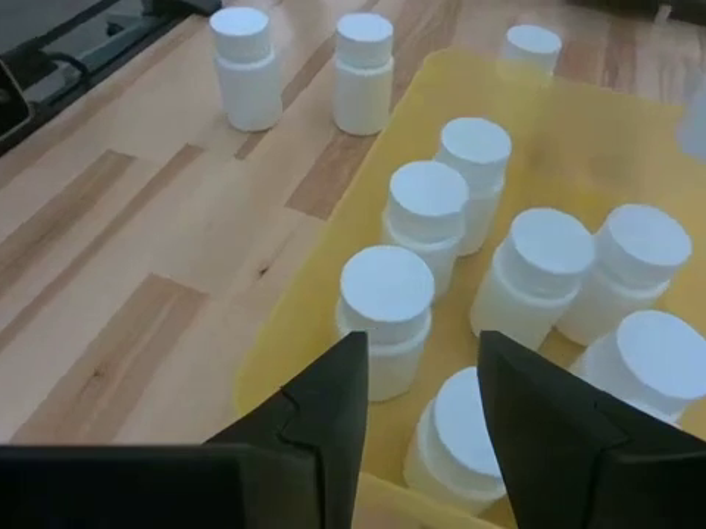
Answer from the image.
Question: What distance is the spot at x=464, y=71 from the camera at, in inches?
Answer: approx. 11.5 in

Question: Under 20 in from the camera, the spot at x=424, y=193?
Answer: yes

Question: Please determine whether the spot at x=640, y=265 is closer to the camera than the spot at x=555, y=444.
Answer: no

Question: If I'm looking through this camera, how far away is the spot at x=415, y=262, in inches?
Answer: approx. 7.3 in

